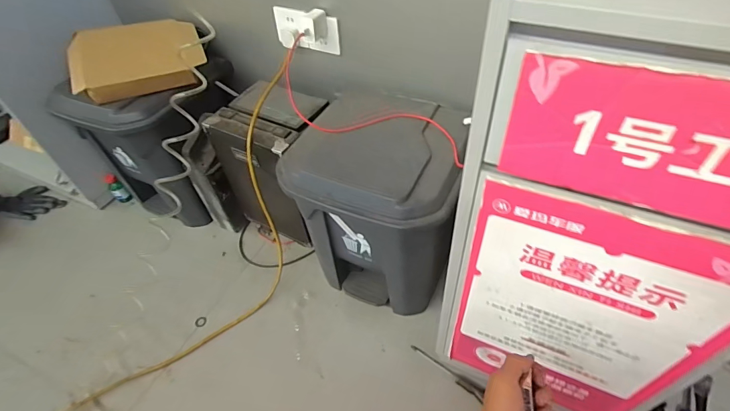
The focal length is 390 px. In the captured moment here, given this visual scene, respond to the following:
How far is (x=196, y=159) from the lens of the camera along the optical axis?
3.510ft

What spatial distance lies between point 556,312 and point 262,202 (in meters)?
0.696

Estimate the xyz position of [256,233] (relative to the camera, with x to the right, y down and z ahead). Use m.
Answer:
(-0.344, 0.089, 1.260)

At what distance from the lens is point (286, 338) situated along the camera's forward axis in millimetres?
1023

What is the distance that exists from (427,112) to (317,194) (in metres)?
0.317

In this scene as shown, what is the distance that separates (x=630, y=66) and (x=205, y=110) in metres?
1.015

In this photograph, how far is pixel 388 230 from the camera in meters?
0.807

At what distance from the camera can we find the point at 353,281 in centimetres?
108.3

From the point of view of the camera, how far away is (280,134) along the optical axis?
90.0cm

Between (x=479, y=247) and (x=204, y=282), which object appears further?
(x=204, y=282)

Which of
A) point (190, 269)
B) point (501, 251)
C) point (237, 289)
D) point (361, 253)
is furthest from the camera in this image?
point (237, 289)

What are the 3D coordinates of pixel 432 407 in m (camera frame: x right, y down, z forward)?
(0.154, 0.455, 0.884)

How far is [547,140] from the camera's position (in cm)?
37.5

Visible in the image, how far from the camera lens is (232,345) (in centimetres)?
101.1

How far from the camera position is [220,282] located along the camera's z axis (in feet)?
3.557

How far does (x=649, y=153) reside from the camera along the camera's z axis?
1.115ft

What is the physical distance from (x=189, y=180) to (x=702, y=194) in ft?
3.860

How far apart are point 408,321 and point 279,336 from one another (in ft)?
1.099

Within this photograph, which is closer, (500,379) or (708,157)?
(708,157)

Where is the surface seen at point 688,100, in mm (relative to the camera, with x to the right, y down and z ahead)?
(253, -82, 295)

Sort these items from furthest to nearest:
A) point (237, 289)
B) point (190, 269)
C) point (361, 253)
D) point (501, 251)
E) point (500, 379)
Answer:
point (237, 289) → point (190, 269) → point (361, 253) → point (501, 251) → point (500, 379)

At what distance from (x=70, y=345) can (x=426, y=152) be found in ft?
3.553
